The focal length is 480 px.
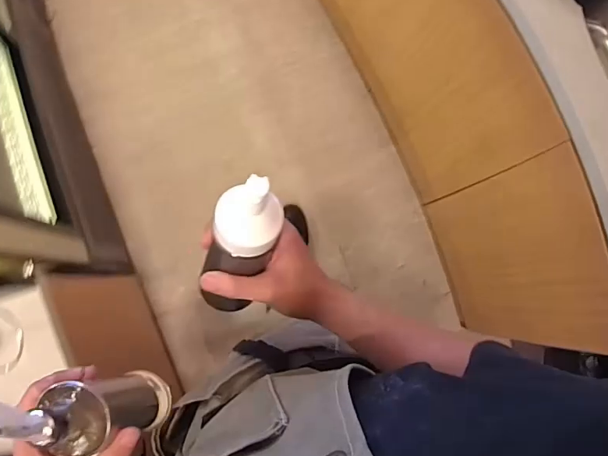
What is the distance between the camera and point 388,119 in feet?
4.891

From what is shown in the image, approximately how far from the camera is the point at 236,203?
1.185 feet

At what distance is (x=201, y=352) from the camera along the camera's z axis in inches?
59.17

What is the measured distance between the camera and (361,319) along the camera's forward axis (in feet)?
1.532

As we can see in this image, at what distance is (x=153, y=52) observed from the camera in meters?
1.481

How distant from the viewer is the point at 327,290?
1.521 feet

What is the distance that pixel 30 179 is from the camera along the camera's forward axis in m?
0.931

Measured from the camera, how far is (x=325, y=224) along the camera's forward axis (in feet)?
4.984
